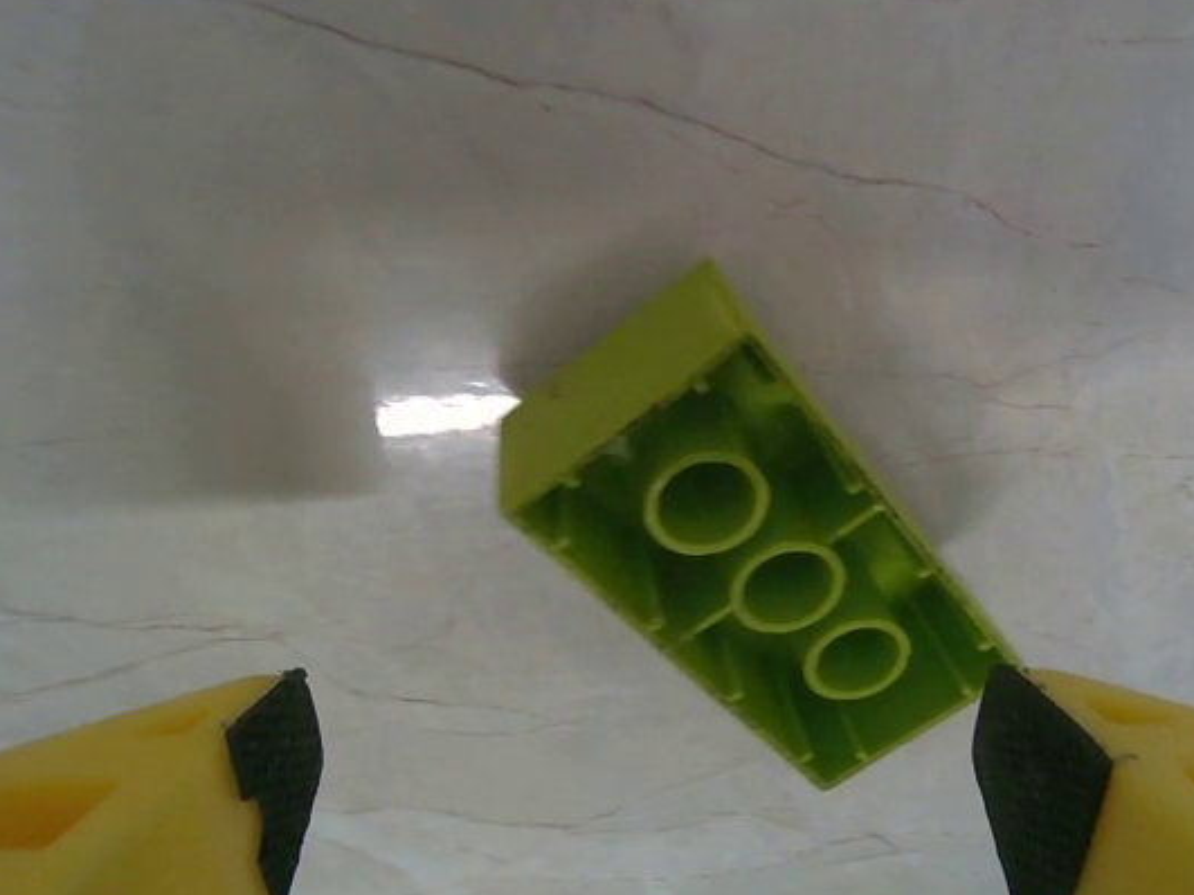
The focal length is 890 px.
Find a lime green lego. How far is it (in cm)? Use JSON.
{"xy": [675, 466], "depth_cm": 9.1}
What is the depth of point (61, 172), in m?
0.090
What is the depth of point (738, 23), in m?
0.092
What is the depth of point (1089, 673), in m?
0.148
